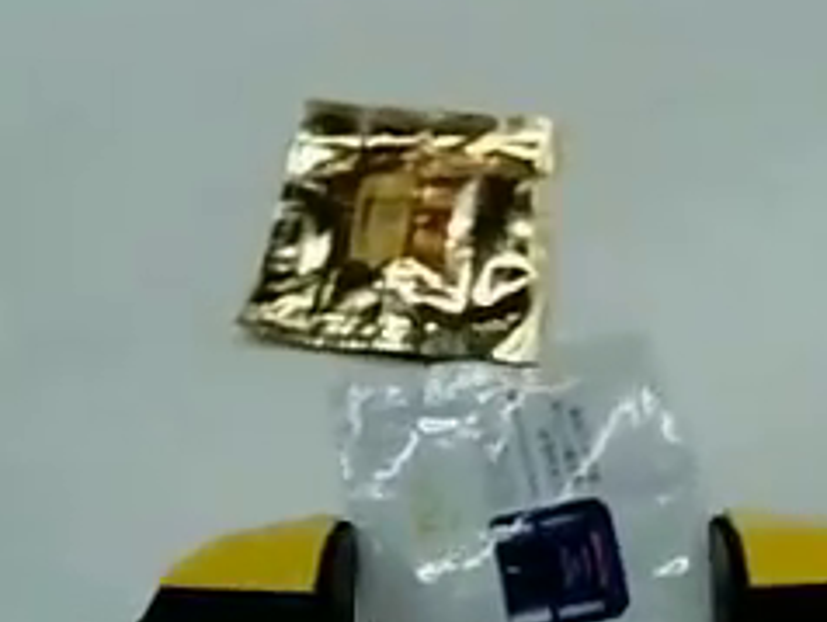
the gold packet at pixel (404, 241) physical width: 6.1 centimetres
